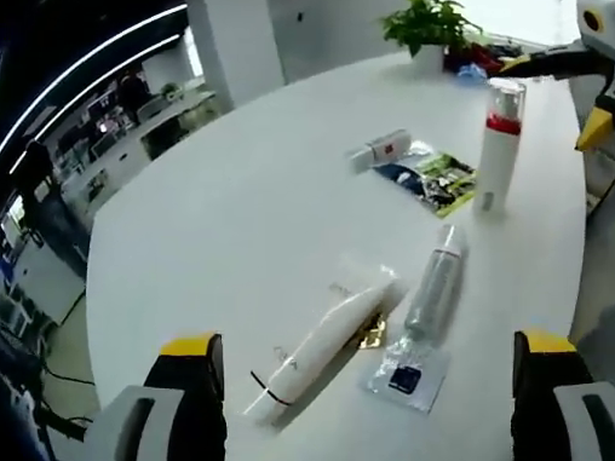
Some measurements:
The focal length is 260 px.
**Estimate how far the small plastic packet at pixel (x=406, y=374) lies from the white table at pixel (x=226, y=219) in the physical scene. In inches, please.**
13.2in

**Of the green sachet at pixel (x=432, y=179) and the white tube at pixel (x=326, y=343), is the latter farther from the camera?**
no

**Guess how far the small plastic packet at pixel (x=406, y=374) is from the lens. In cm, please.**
17.3cm

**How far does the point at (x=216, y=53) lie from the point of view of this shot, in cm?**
199.1cm

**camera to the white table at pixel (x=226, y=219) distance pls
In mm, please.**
402mm

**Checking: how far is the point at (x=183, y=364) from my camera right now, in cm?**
8.0cm

